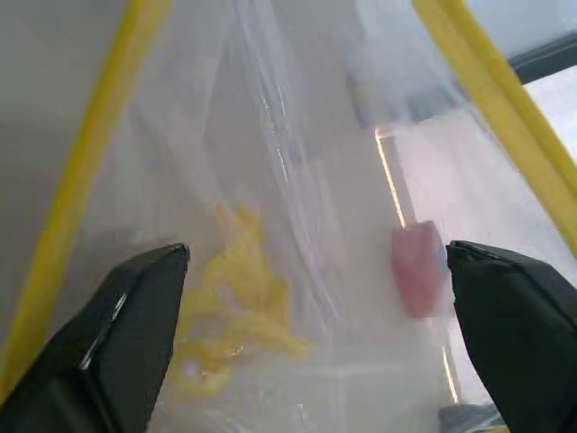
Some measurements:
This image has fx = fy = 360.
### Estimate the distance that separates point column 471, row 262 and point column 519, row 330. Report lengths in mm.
22 millimeters

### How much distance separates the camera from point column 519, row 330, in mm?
67 millimeters

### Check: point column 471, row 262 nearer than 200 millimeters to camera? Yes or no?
yes

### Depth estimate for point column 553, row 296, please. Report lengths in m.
0.064 meters

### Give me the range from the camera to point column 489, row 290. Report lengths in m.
0.077 meters

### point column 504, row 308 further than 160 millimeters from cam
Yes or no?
no

